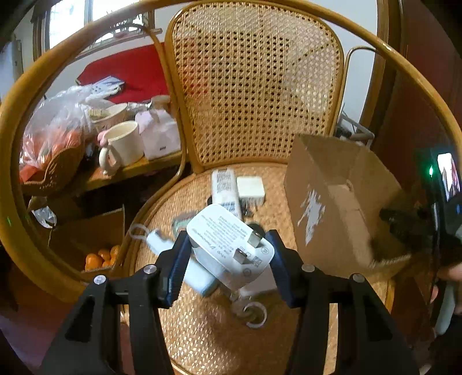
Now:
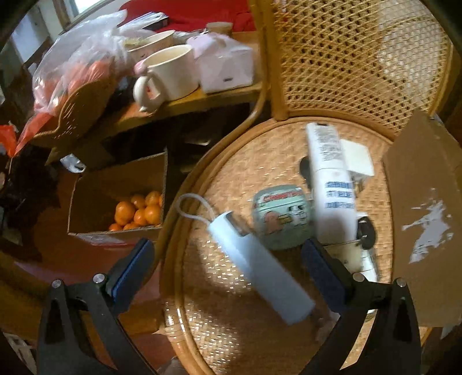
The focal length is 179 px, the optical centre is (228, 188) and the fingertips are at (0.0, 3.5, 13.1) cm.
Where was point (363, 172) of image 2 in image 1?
[254, 194]
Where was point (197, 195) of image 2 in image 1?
[142, 225]
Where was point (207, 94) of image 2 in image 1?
[149, 161]
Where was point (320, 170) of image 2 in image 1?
[214, 198]
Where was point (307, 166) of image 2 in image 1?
[211, 200]
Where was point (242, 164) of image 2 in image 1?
[170, 206]
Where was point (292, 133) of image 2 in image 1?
[206, 181]
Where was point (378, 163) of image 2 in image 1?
[279, 186]
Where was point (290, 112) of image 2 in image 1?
[204, 166]
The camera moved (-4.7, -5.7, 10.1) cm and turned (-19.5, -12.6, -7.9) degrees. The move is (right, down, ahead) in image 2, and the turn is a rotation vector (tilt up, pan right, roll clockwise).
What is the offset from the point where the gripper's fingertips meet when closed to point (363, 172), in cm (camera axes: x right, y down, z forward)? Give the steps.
In image 1: (254, 194)
Lens distortion: too large to triangulate
Estimated depth ≈ 16.6 cm
Right of the camera ≈ 15.9 cm
Down from the camera ≈ -2.0 cm
Offset = (right, down, depth) - fingertips = (15.9, -2.0, 16.6) - (0.0, 3.5, 13.1) = (15.9, -5.5, 3.5) cm
Between the fingers? no
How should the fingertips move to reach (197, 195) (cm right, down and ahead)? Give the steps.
In image 1: (142, 225)
Lens distortion: too large to triangulate
Estimated depth ≈ 19.0 cm
Right of the camera = (x - centre x) × depth / focal length = (197 - 228) × 19.0 / 179 = -3.3 cm
Down from the camera = (y - centre y) × depth / focal length = (195 - 188) × 19.0 / 179 = 0.7 cm
Offset = (right, down, depth) - fingertips = (-3.3, 0.7, 19.0) - (0.0, 3.5, 13.1) = (-3.3, -2.8, 5.9) cm
Between the fingers? no
